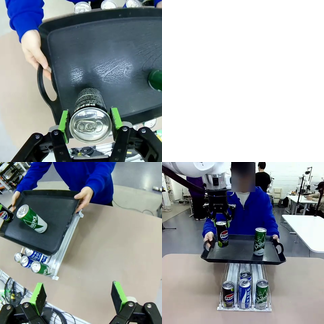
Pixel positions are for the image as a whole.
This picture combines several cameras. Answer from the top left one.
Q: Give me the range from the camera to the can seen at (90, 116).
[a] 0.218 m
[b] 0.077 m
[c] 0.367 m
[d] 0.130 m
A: d
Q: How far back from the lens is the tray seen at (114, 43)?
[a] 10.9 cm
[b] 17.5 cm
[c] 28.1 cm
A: c
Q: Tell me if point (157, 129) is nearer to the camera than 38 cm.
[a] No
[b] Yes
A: a
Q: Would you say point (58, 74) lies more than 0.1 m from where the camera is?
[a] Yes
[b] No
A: a
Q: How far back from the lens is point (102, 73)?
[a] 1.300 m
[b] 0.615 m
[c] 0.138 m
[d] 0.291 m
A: d
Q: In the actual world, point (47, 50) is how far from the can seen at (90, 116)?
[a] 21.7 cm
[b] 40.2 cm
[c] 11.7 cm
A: a
